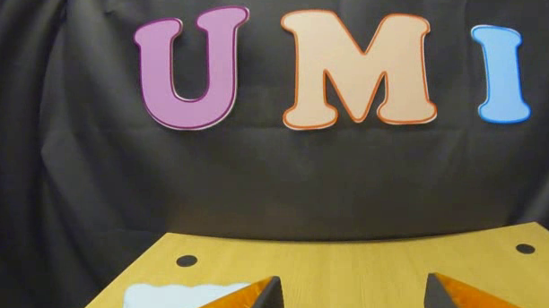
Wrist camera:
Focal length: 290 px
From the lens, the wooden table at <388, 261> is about 21.6 inches away.
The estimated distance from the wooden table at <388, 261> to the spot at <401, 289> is 4.2 inches.
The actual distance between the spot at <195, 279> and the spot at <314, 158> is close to 16.2 inches.
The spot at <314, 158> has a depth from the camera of 24.2 inches.
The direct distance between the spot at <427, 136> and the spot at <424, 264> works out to 12.8 inches.
